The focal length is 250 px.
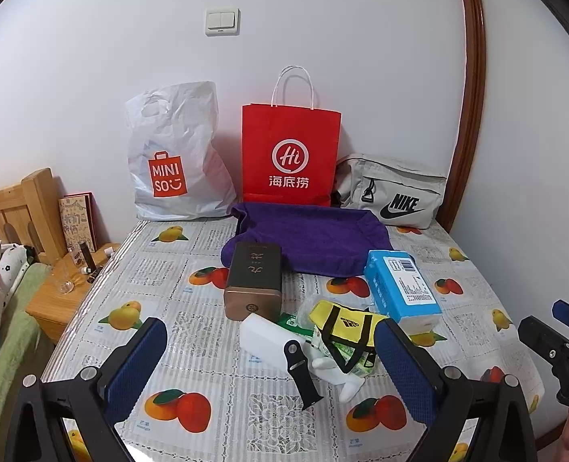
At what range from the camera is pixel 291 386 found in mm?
266

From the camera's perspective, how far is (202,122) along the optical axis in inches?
18.04

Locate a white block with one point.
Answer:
[267, 334]

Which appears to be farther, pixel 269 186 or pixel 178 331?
pixel 269 186

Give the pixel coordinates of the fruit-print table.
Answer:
(195, 276)

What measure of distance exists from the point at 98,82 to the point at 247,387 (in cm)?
86.7

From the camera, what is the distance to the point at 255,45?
52.1 cm

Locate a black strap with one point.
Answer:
[303,368]

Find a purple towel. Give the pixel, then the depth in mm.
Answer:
(307,238), 555 mm

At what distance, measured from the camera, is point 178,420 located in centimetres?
20.5

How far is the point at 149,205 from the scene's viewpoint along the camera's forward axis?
54.1 cm

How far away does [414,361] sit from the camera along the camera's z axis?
0.07 m

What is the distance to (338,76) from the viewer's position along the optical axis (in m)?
0.58

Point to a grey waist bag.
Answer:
[392,195]

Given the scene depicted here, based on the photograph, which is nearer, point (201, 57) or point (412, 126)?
point (201, 57)

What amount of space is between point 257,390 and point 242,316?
0.12 meters

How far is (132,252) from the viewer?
0.45 metres

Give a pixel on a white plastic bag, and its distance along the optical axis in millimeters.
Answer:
(178, 159), 467 millimeters

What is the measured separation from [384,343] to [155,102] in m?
0.54

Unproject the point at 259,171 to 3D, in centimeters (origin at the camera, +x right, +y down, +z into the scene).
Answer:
(-5.8, -14.6, 58.8)

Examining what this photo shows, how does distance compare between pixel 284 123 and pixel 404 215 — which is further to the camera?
pixel 404 215

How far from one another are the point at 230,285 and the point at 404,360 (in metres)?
0.28

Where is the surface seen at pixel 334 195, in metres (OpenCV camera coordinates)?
(0.140, -0.099, 0.676)
